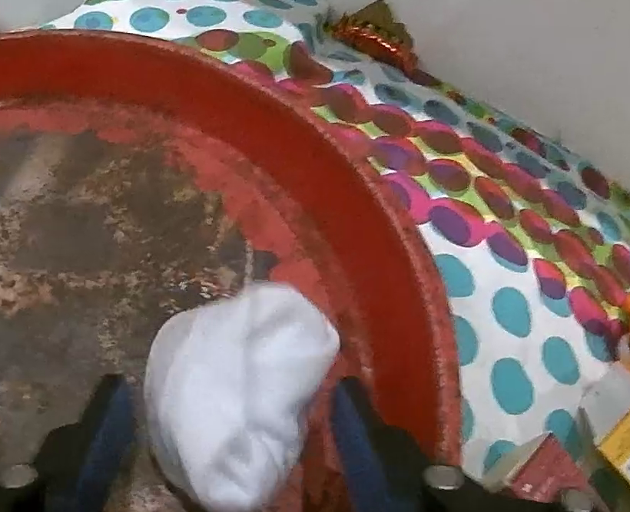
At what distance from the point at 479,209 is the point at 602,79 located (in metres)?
0.158

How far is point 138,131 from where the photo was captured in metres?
0.215

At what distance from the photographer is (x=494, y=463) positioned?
15.7cm

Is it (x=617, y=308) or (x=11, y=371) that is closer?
(x=11, y=371)

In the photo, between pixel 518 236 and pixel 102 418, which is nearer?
pixel 102 418

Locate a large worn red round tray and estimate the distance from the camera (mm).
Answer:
[407,236], 159 mm

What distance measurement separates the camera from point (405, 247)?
0.157 metres

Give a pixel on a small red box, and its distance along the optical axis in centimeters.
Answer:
[537, 465], 13.0 centimeters

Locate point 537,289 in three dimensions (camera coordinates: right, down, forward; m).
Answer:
(0.112, 0.016, 0.218)

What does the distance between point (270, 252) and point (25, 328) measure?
99mm

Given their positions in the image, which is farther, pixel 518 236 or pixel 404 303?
pixel 518 236

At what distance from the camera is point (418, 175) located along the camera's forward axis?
0.810 ft

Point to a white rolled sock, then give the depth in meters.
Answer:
(237, 404), 0.101 meters

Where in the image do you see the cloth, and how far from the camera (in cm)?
(505,312), 20.3 cm

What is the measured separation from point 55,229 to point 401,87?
23.6 cm

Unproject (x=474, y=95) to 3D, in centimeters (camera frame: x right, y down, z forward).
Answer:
(12.5, -12.0, 33.1)

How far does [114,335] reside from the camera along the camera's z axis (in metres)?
0.151

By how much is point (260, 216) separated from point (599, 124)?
26.9cm

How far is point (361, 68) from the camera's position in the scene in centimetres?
29.8

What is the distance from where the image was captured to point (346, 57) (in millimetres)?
308

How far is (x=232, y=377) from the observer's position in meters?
0.103
